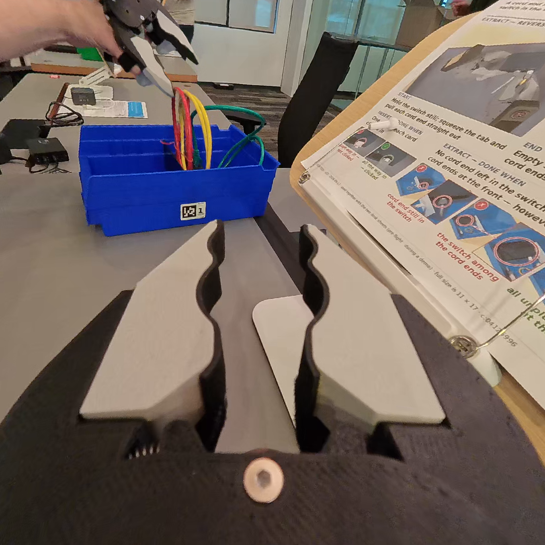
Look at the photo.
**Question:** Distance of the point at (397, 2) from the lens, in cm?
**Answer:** 486

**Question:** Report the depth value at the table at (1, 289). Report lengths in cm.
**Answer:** 37

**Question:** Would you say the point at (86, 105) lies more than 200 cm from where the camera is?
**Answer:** no

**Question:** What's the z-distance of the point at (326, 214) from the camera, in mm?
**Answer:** 256

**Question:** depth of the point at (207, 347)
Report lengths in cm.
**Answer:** 8

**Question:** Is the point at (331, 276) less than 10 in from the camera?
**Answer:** yes

